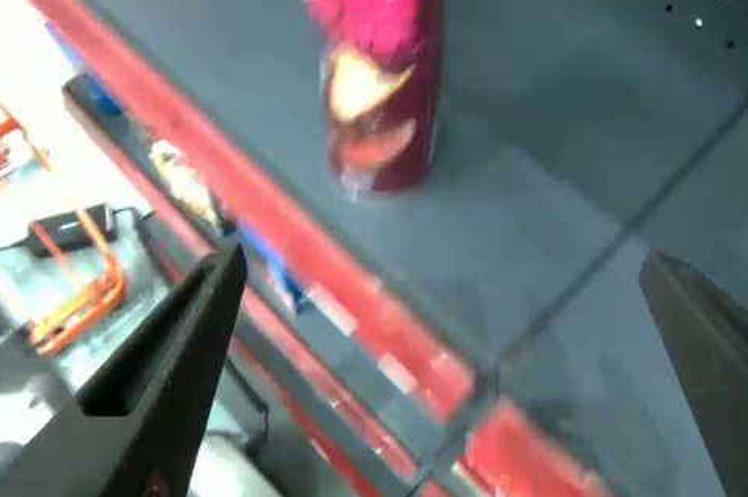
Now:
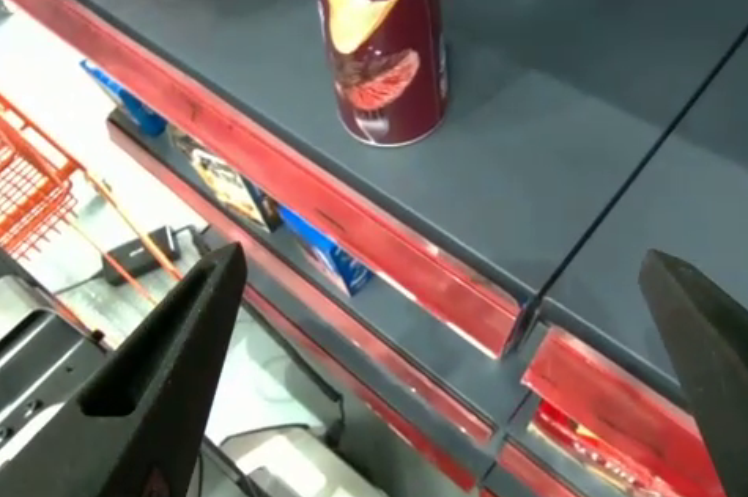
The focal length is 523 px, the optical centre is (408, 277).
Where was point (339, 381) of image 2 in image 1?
[268, 392]
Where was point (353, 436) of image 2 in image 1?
[274, 449]
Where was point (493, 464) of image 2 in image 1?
[410, 494]
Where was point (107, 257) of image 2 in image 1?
[34, 226]
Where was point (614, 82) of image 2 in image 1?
[586, 172]
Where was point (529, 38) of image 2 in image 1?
[514, 115]
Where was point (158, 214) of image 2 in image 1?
[98, 190]
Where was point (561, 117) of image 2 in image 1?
[534, 197]
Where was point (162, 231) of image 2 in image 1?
[101, 209]
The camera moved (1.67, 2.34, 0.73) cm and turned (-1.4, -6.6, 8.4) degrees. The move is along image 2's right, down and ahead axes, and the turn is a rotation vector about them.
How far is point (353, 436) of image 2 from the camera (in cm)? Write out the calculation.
In image 1: (274, 449)
Lens distortion: small
Without the rotation = (274, 449) rotated by (1.4, 6.6, -8.4) degrees = (362, 445)
Shift in x = 362 - 353 = 9 px, too small to triangulate
Depth ≈ 121.7 cm
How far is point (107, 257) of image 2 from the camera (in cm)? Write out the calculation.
In image 1: (34, 226)
Lens distortion: small
Without the rotation = (34, 226) rotated by (1.4, 6.6, -8.4) degrees = (114, 264)
Shift in x = 114 - 107 = 7 px, too small to triangulate
Depth ≈ 145.6 cm
